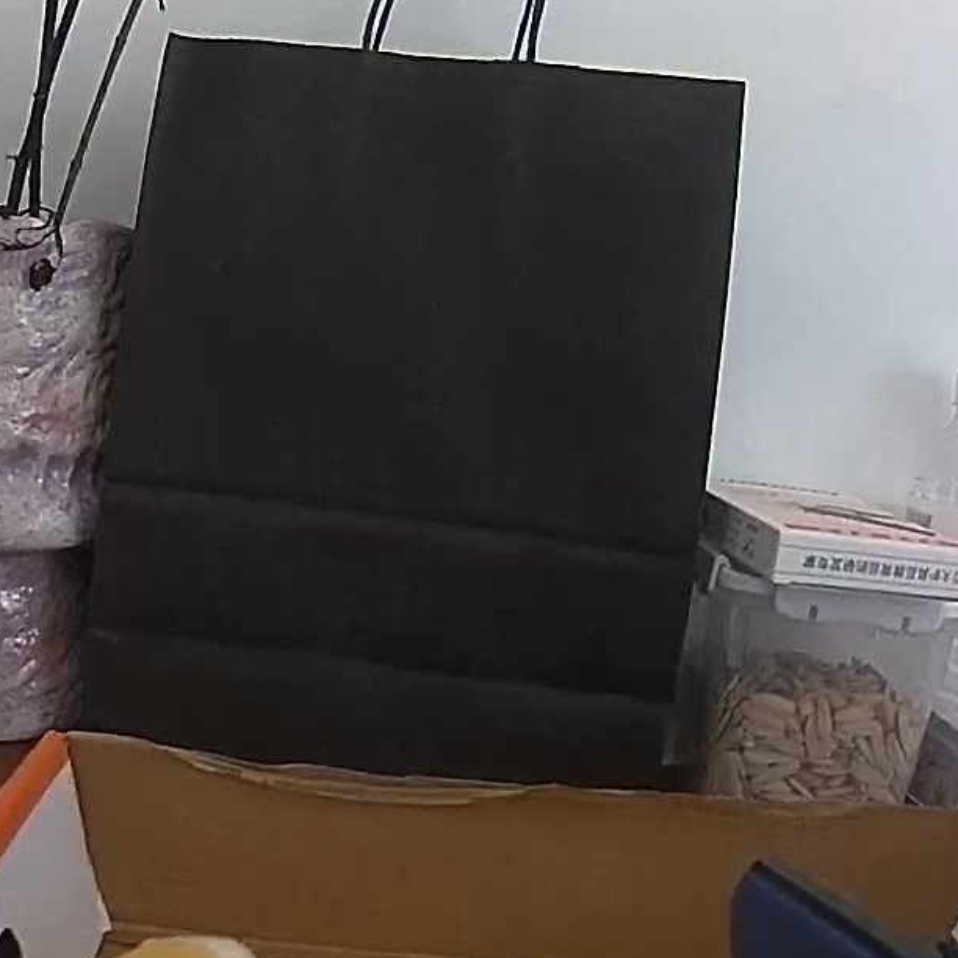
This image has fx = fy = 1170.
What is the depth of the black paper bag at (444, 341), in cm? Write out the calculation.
True span ≈ 25.0 cm
Opposite edges: (125, 305), (716, 372)
Span in the image = √((716 - 125)² + (372 - 305)²) = 595 px
Depth = focal length × true span / span in the image = 1170 × 25.0 / 595 = 49.2 cm
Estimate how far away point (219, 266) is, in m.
0.479
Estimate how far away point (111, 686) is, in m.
0.513
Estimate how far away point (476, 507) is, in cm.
48.3
